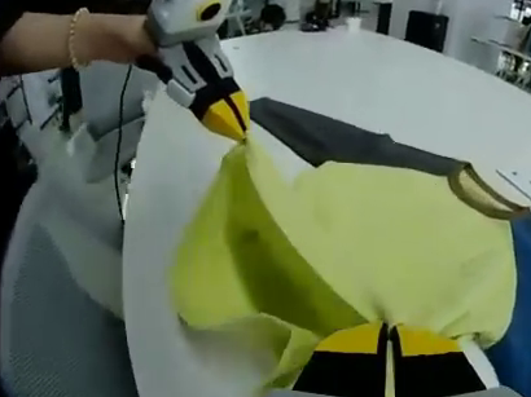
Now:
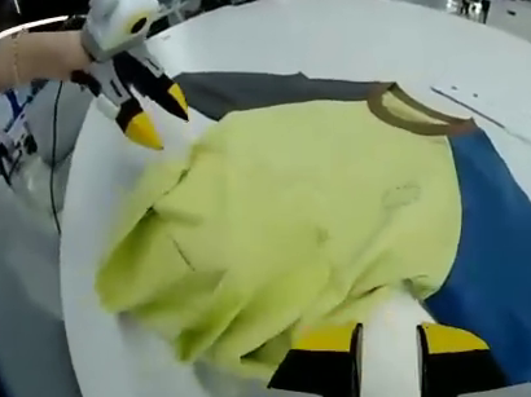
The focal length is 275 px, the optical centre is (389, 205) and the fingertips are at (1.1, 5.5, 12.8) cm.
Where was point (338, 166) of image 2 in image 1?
[426, 236]
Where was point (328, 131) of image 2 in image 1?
[416, 201]
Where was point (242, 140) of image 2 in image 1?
[341, 192]
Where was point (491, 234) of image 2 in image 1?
out of view
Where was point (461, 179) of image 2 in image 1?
[518, 260]
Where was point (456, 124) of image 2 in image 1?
[517, 211]
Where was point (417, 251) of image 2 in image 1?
[483, 316]
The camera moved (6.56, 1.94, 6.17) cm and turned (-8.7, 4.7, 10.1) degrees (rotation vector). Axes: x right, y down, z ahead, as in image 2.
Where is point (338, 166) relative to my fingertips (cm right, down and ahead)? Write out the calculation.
Match in image 1: (426, 236)
Lens distortion: small
With the camera's turn undone = (426, 236) rotated by (8.7, -4.7, -10.1) degrees = (404, 189)
Parallax in x = 404 − 338 = 66 px
Pixels from centre = 404 − 389 = 15 px
Depth = (focal length × move right − pixels from centre × move ahead) ÷ parallax = (275 × 6.56 − 15 × 6.17) ÷ 66 = (1804 − 92.55) ÷ 66 = 1711.45 ÷ 66 = 25.9 cm
Right of the camera = (x − centre x) × depth ÷ focal length = (338 − 389) × 25.9 ÷ 275 = -4.8 cm
Down from the camera = (y − centre y) × depth ÷ focal length = (166 − 205) × 25.9 ÷ 275 = -3.7 cm
Offset = (right, down, depth) − fingertips = (-4.8, -3.7, 25.9) − (1.1, 5.5, 12.8) = (-5.9, -9.2, 13.1) cm
Between the fingers? no
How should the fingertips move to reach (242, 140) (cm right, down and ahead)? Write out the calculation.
Match in image 1: (341, 192)
Lens distortion: too large to triangulate
Depth ≈ 26.7 cm
Right of the camera ≈ -16.2 cm
Down from the camera ≈ -7.2 cm
Offset = (right, down, depth) − fingertips = (-16.2, -7.2, 26.7) − (1.1, 5.5, 12.8) = (-17.3, -12.7, 13.9) cm
Between the fingers? no
